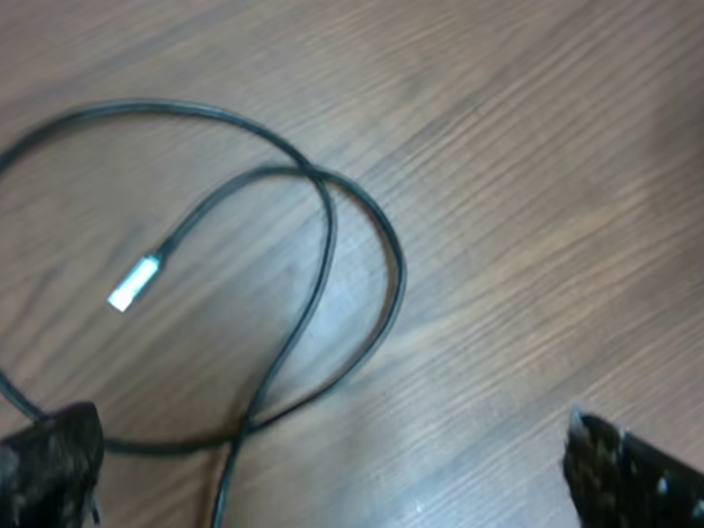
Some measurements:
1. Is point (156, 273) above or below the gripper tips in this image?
above
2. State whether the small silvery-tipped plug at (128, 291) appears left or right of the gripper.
left
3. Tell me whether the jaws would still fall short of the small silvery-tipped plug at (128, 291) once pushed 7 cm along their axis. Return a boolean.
true
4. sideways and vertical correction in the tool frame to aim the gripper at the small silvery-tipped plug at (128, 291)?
10.8 cm to the left, then 4.7 cm down
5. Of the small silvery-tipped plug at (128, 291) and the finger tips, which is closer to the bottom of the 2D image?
the finger tips
